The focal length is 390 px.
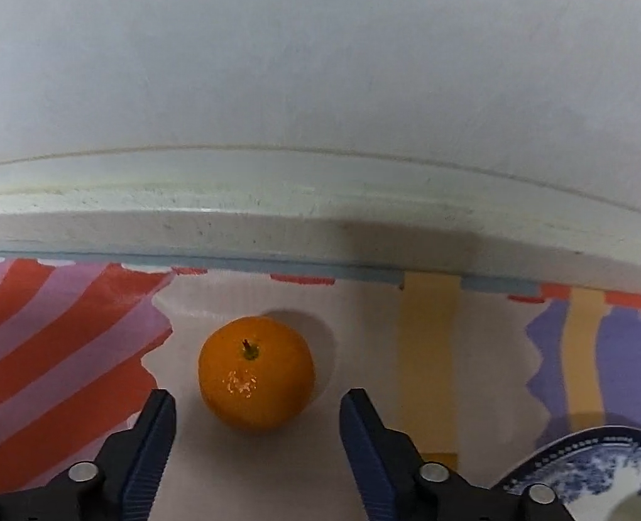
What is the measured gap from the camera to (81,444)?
119mm

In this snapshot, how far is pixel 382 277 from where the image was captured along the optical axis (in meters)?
0.161

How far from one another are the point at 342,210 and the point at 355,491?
4.06 inches

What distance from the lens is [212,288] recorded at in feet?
0.523

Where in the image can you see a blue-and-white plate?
(586, 464)

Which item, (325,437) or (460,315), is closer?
(325,437)

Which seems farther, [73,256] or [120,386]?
[73,256]

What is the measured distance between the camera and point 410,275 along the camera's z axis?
16.0cm

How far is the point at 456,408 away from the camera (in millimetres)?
143

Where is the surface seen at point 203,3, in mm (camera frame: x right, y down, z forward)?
(-30, -76, 91)

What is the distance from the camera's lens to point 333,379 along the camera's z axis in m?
0.146

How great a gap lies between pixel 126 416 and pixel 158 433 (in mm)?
55

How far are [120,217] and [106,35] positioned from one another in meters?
0.076

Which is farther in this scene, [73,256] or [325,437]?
[73,256]

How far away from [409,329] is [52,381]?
15.6 cm

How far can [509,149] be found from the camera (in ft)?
0.424

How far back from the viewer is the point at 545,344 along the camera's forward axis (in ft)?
0.524

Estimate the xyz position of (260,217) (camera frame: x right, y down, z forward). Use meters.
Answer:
(-0.022, -0.016, 0.143)
